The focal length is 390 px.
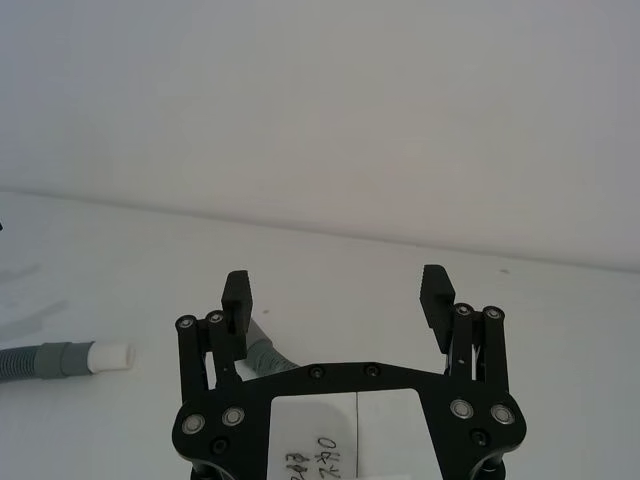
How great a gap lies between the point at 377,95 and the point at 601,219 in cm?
26.6

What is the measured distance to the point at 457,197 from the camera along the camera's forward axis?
1.382 feet

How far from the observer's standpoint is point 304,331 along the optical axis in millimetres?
358

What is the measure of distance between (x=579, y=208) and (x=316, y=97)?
29.2 cm

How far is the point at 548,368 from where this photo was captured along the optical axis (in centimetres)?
33.3

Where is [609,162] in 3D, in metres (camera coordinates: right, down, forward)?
(0.272, -0.073, 0.368)

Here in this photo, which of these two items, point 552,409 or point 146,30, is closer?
point 552,409

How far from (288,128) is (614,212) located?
34.7cm

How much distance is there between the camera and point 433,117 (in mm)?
380

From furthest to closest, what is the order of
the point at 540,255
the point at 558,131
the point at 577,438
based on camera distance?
the point at 540,255 > the point at 558,131 > the point at 577,438

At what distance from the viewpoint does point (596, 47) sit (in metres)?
0.325

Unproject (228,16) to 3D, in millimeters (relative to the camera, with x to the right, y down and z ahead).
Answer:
(-87, -208, 363)

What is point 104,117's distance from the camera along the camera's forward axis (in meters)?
0.446

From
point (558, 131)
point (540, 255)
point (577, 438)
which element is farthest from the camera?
point (540, 255)

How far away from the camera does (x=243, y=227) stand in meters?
0.489

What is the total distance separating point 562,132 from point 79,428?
18.40 inches

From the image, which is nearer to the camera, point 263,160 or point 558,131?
point 558,131

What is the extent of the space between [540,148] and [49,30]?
505 millimetres

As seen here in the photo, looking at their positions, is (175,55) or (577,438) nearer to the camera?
(577,438)

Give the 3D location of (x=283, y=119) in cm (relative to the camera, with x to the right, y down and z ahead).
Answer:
(-4.0, -12.7, 41.3)

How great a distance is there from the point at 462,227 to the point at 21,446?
42.9cm

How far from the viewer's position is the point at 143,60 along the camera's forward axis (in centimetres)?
40.2

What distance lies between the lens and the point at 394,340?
35.3 cm
